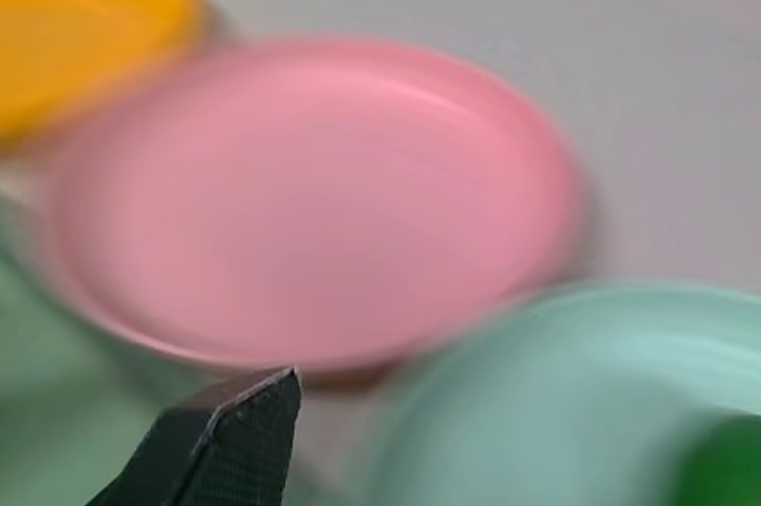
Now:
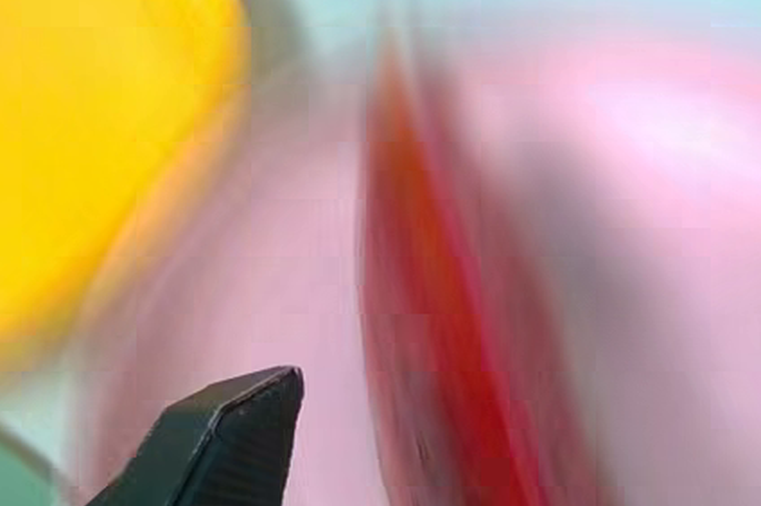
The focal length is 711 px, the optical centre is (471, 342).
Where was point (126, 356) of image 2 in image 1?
[69, 176]
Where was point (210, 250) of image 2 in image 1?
[138, 135]
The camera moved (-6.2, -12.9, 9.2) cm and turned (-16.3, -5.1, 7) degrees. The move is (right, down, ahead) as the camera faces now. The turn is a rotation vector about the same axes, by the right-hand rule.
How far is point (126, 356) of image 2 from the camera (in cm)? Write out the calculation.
Match in image 1: (69, 176)
Lens distortion: small
With the camera's turn undone = (69, 176) rotated by (16.3, 5.1, -7) degrees = (83, 8)
Shift in y = 8 - 356 = -348 px
Pixels from centre = 8 - 342 = -334 px
Depth = (focal length * move down - pixels from centre * move ahead) / shift = (711 * (-12.9) - (-334) * 9.2) / (-348) = (-9171.9 - (-3072.8)) / (-348) = -6099.1 / (-348) = 17.5 cm
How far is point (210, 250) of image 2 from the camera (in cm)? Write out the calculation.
Match in image 1: (138, 135)
Lens distortion: small
With the camera's turn undone = (138, 135) rotated by (16.3, 5.1, -7) degrees = (139, -51)
Shift in y = -51 - 250 = -301 px
Pixels from centre = -51 - 342 = -393 px
Depth = (focal length * move down - pixels from centre * move ahead) / shift = (711 * (-12.9) - (-393) * 9.2) / (-301) = (-9171.9 - (-3615.6)) / (-301) = -5556.3 / (-301) = 18.5 cm
